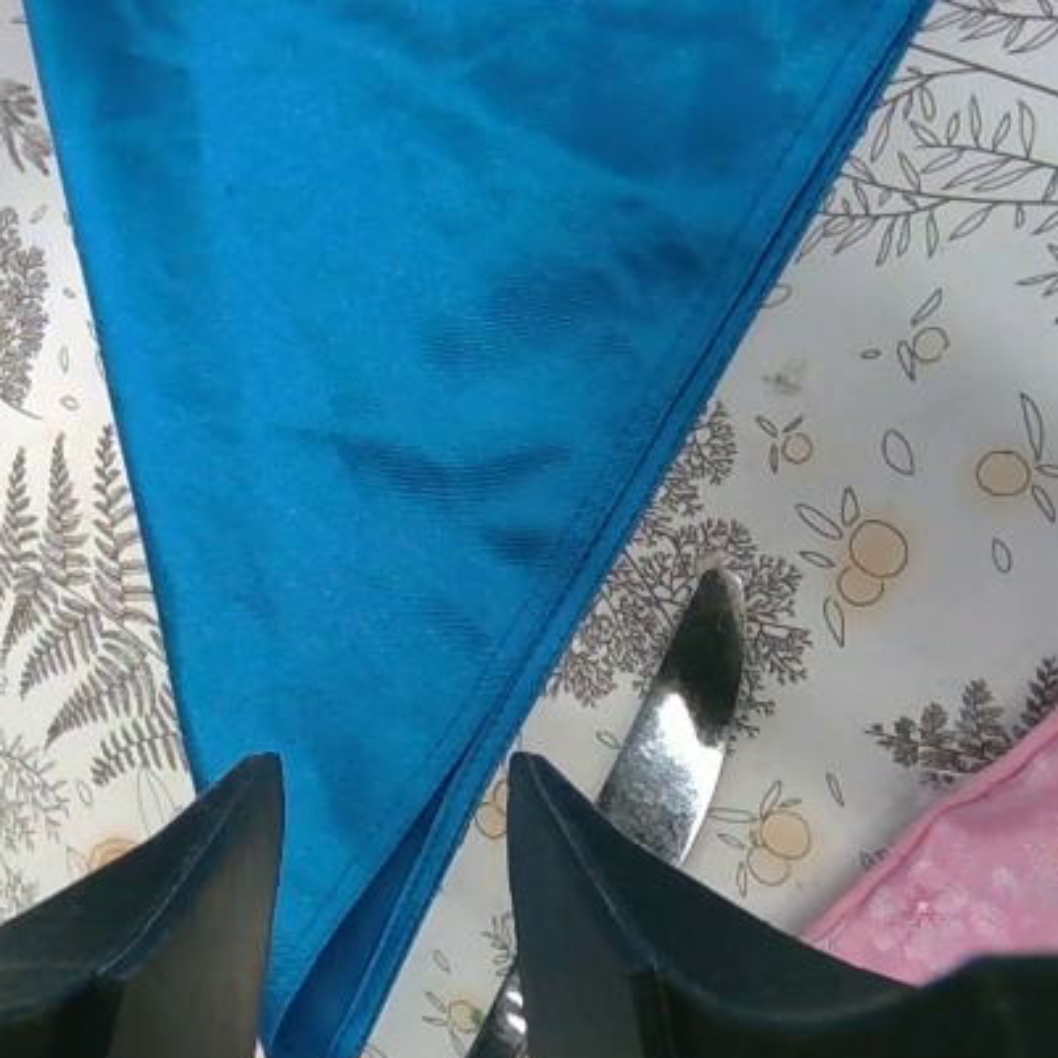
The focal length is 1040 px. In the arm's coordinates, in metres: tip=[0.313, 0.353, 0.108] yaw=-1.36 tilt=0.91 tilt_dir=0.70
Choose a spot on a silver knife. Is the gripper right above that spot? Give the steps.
Silver knife: at (655, 792)
Spot straight below the gripper: (608, 697)
Offset right in the image ~ 0.011 m
Offset up in the image ~ -0.020 m
Image right, in the arm's axes = (cos(yaw), sin(yaw)) = (cos(-1.36), sin(-1.36)) = (0.209, -0.978)
Image up, in the arm's axes = (-sin(yaw), cos(yaw)) = (0.978, 0.209)
Move = offset right * image right + offset up * image up = 0.011 * (0.209, -0.978) + (-0.020) * (0.978, 0.209) = (-0.017, -0.015) m
Target = tip + move = (0.313, 0.353) + (-0.017, -0.015) = (0.296, 0.338) m
Distance to move = sqrt((-0.017)**2 + (-0.015)**2) = 0.023 m
Lined up (within 0.02 m)? 0.023 >= 0.02, so no
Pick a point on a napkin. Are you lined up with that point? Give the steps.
Napkin: at (434, 262)
Spot straight below the gripper: (608, 697)
Offset right in the image ~ -0.041 m
Offset up in the image ~ 0.096 m
Image right, in the arm's axes = (cos(yaw), sin(yaw)) = (cos(-1.36), sin(-1.36)) = (0.209, -0.978)
Image up, in the arm's axes = (-sin(yaw), cos(yaw)) = (0.978, 0.209)
Move = offset right * image right + offset up * image up = -0.041 * (0.209, -0.978) + 0.096 * (0.978, 0.209) = (0.085, 0.060) m
Target = tip + move = (0.313, 0.353) + (0.085, 0.060) = (0.398, 0.413) m
Distance to move = sqrt(0.085**2 + 0.060**2) = 0.104 m
Lined up (within 0.02 m)? 0.104 >= 0.02, so no
